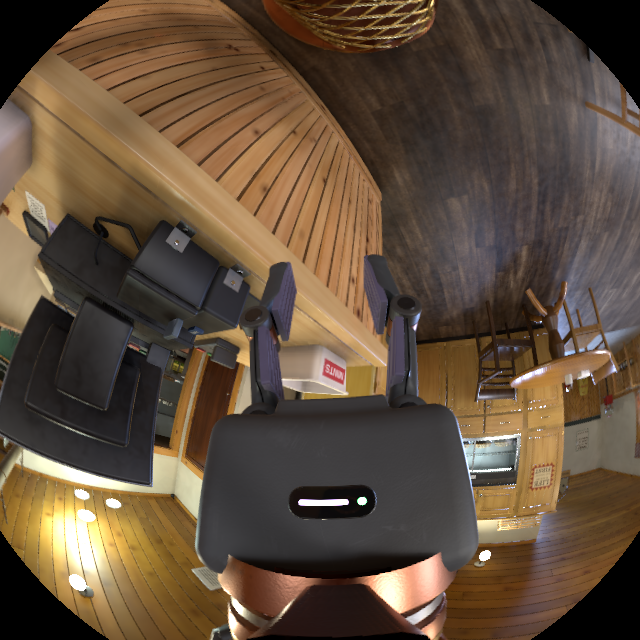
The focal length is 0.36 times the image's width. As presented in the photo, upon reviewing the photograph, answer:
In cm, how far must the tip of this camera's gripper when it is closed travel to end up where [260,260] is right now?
21.4

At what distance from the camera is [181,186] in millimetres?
209

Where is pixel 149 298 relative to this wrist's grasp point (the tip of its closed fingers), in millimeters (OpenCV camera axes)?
(-242, -10, 124)

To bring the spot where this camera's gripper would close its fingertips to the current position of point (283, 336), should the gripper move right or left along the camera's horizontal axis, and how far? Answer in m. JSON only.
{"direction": "left", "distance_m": 0.025}

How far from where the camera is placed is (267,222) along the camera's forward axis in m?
0.370

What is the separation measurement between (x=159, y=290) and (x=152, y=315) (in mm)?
118

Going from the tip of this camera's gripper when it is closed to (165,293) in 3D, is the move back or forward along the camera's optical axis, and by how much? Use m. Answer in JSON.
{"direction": "forward", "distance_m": 0.115}

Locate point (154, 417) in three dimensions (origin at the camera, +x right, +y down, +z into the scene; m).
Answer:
(-0.404, 0.238, 0.428)

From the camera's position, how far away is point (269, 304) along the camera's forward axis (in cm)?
11.2

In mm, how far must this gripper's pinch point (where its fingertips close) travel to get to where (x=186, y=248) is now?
256

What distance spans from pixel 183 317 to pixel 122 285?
10.7 centimetres

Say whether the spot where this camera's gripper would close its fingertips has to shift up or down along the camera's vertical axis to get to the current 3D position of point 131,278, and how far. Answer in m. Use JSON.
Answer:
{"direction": "up", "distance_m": 0.031}

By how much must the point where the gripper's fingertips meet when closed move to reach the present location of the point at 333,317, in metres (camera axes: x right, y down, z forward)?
(0.021, 0.015, 0.319)

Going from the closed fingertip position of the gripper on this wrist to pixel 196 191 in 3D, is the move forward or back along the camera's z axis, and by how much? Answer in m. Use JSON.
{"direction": "forward", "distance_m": 0.093}

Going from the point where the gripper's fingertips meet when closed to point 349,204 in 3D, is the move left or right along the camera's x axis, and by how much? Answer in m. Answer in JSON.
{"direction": "right", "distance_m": 0.093}

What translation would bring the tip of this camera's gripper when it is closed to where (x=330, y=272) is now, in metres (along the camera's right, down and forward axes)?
(0.019, -0.090, 0.392)

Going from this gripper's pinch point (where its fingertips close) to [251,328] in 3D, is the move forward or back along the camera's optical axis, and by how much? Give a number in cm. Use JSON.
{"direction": "back", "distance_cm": 3.5}

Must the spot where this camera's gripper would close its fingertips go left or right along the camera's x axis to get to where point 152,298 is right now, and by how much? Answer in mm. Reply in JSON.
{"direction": "left", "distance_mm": 235}

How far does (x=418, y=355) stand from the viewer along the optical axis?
249.1 cm
